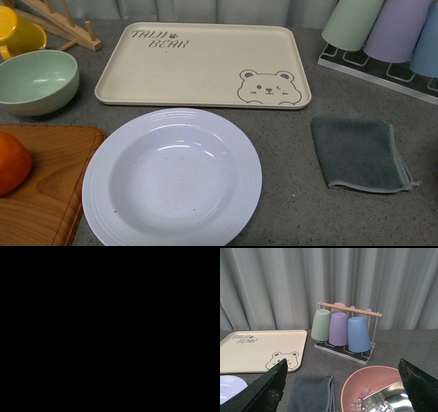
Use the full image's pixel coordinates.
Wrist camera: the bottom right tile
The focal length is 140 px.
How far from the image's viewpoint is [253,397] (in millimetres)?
63

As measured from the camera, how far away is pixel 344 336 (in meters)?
0.479

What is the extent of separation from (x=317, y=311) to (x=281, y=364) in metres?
0.419

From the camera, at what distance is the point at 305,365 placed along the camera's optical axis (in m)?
0.491

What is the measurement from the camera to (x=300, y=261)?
0.566 m

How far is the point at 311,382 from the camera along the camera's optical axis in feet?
1.334

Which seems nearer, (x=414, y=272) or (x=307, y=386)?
(x=307, y=386)

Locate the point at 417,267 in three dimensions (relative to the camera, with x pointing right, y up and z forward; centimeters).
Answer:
(38.4, 27.7, 58.2)

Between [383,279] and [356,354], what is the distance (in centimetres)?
37.6

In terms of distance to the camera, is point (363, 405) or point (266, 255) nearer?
point (363, 405)

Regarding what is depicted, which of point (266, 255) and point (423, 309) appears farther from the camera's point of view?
point (423, 309)

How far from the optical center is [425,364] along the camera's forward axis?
19.20 inches

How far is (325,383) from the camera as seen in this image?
39.9 centimetres

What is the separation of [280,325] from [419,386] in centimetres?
70.5

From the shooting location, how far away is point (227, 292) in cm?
59.8

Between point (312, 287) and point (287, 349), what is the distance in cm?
30.0

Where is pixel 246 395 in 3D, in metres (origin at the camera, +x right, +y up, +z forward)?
(-0.040, -0.031, 0.065)
